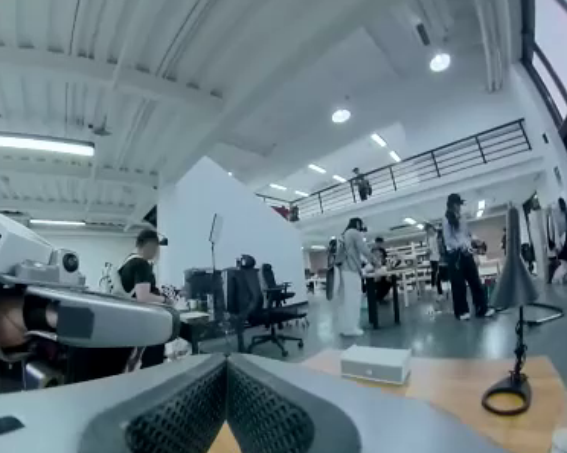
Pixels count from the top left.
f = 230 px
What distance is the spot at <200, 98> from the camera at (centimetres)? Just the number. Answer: 196
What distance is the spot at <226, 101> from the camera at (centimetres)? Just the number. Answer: 207
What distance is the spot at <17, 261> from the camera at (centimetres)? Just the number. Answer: 10
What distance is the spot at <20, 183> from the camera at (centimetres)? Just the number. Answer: 232
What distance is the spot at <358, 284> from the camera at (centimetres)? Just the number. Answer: 296
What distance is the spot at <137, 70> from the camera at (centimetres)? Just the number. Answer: 153
